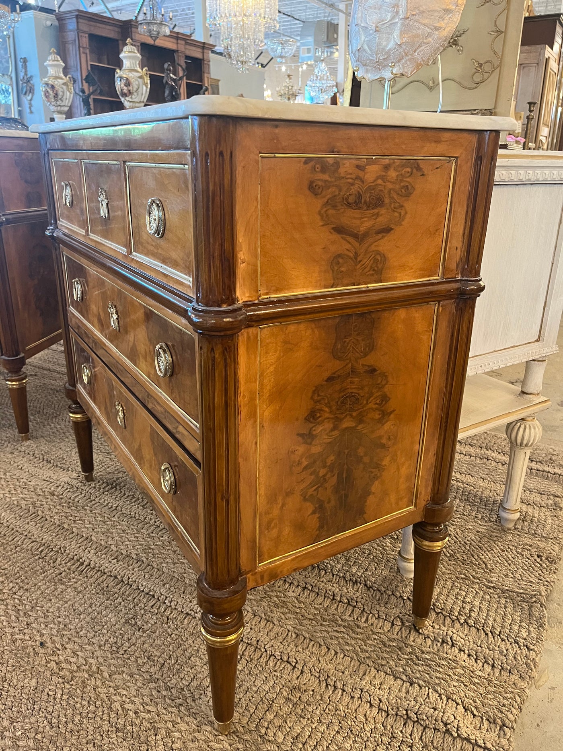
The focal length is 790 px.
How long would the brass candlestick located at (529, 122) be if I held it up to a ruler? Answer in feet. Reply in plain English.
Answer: The physical length of the brass candlestick located at (529, 122) comes to roughly 0.7 feet.
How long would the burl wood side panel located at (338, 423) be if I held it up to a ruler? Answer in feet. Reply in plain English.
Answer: The physical length of the burl wood side panel located at (338, 423) comes to roughly 1.4 feet.
